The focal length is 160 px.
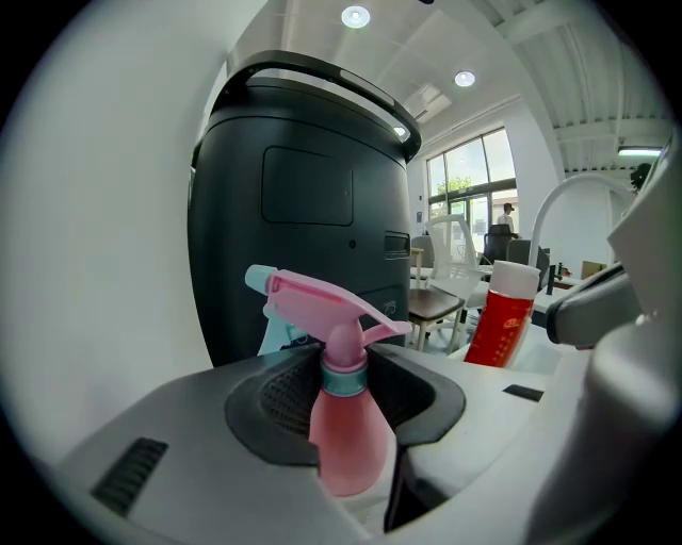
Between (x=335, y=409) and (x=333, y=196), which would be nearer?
(x=335, y=409)

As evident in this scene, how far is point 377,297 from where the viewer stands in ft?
1.150

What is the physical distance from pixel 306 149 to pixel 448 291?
41.94 inches

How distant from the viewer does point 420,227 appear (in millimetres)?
5617

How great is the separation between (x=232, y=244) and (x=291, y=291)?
183 millimetres

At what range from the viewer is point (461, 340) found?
35.95 inches

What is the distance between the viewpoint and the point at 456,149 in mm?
3898

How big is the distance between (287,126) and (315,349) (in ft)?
1.040

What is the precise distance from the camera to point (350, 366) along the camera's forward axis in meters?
0.082

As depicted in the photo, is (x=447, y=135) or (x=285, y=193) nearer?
(x=285, y=193)

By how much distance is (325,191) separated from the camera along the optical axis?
25.3cm

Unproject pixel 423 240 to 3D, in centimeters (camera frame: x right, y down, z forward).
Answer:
(67.5, -25.8, 123.3)

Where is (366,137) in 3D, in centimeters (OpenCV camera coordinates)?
(5.2, -28.6, 28.4)

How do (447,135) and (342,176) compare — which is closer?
(342,176)

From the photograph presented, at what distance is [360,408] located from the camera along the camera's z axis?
0.084 metres

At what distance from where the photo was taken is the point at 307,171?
0.765ft

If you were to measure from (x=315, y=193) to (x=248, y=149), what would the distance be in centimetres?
12.7
